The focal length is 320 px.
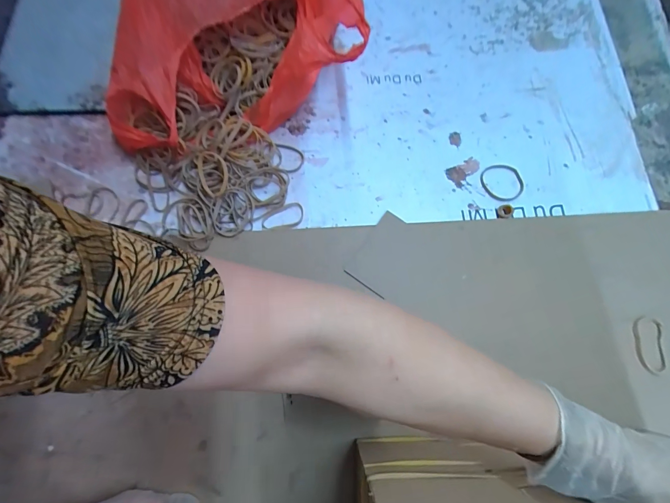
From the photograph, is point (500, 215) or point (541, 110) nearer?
point (500, 215)

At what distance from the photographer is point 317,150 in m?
0.488

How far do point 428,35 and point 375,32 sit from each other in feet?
0.299

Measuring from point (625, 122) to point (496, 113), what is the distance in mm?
198

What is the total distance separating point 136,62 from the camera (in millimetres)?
415

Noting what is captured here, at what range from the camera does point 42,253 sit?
5.11 inches

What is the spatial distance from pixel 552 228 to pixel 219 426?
50.6cm

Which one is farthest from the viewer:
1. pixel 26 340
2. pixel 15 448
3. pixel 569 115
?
pixel 569 115

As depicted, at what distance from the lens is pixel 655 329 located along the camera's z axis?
418 mm

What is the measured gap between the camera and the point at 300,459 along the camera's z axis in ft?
1.245

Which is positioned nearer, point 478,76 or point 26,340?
point 26,340

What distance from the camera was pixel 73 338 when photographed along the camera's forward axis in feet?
0.441

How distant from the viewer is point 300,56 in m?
0.379

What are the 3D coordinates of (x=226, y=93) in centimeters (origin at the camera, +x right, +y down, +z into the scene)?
(-15.7, -22.8, 46.7)

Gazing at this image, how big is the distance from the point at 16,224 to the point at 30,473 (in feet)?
1.356

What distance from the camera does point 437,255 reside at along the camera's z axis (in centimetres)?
44.5

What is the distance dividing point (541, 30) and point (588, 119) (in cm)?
19.3

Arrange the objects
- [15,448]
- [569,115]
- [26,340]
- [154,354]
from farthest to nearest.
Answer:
[569,115] > [15,448] > [154,354] > [26,340]

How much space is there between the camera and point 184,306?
156 millimetres

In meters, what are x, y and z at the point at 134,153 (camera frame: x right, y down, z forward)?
(-0.281, -0.137, 0.454)

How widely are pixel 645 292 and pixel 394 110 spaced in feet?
1.413

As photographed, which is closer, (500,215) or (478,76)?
(500,215)

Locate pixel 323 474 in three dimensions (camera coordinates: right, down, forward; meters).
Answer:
(-0.013, 0.259, 0.377)
